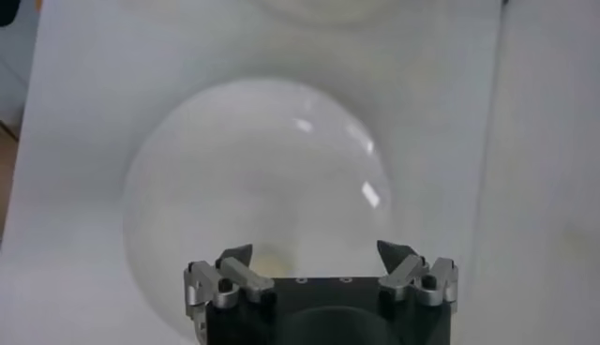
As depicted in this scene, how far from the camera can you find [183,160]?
33.3cm

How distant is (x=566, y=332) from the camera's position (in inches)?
14.23

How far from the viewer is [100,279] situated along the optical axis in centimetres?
31.9

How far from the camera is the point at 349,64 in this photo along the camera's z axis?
1.340ft

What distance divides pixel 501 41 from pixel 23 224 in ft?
2.22

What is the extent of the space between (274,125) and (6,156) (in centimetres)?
96.1

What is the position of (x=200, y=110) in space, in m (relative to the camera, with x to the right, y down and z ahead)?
(-0.108, -0.072, 0.326)

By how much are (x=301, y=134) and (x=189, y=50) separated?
15.9 cm

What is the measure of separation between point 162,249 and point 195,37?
23.9cm

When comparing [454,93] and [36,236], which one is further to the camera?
[454,93]

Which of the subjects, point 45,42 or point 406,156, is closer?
point 45,42

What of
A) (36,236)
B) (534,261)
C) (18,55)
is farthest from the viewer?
(18,55)

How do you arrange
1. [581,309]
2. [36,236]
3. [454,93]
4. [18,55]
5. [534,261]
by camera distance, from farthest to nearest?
[18,55]
[454,93]
[534,261]
[581,309]
[36,236]

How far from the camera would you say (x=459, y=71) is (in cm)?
46.6

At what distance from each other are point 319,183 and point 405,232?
0.15 m

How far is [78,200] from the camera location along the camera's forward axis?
313mm

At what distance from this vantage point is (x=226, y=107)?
0.34 meters

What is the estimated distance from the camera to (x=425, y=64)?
1.465ft

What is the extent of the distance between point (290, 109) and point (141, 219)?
204mm

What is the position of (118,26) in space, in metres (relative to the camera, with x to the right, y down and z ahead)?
(-0.194, -0.160, 0.323)

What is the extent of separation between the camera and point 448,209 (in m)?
0.46

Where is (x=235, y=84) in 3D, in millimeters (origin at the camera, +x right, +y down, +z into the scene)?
(-71, -100, 331)
